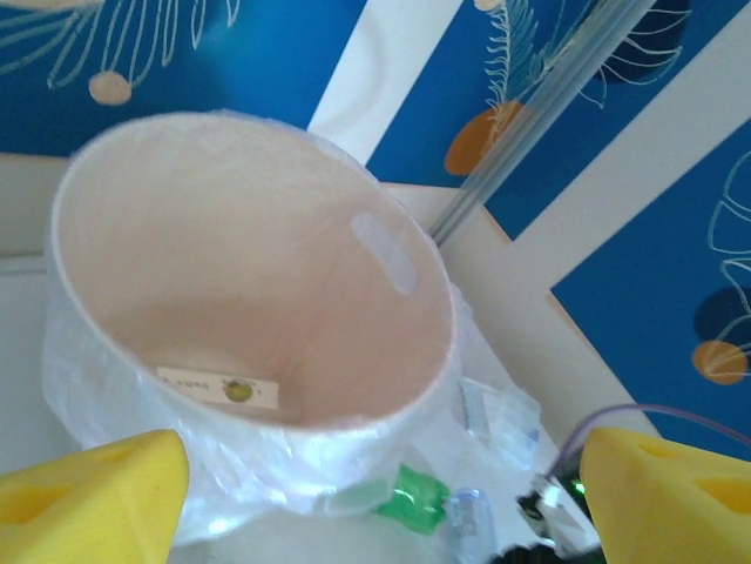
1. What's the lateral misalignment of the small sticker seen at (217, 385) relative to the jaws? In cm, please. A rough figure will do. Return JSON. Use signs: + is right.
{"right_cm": -17}
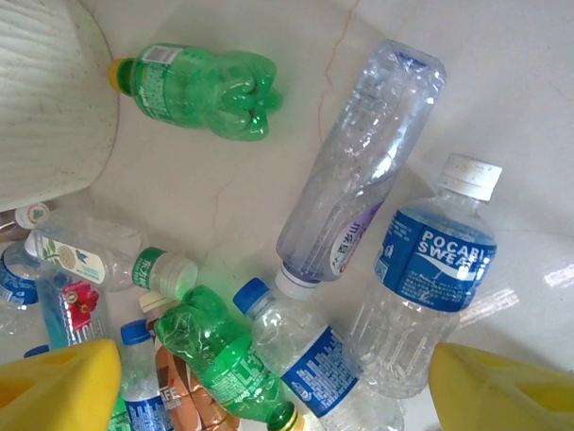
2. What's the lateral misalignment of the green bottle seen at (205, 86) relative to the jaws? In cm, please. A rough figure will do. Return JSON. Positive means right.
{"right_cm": -5}
